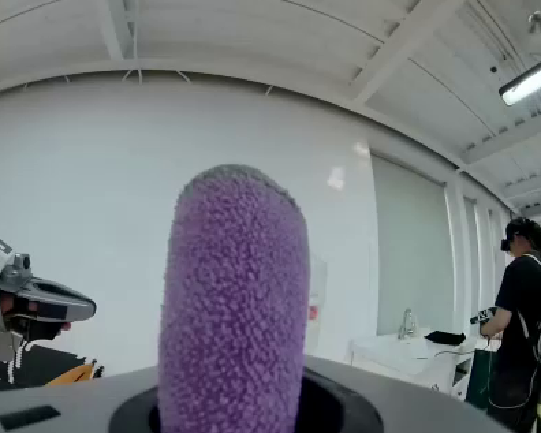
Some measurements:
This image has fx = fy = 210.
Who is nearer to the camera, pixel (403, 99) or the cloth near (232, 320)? The cloth near (232, 320), by the look of it.
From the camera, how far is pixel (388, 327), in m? 1.51 m or so.
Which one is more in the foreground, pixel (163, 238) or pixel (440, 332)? It looks like pixel (163, 238) is nearer.
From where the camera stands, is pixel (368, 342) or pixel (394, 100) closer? That's pixel (368, 342).
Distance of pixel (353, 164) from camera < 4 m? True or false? True.
